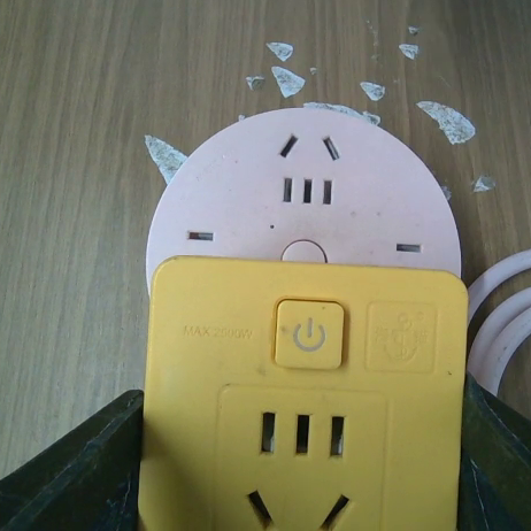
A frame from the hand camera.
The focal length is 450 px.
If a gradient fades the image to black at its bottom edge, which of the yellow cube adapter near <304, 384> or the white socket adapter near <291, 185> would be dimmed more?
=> the yellow cube adapter
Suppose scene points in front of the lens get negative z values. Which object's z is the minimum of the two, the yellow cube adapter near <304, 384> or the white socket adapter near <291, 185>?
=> the white socket adapter
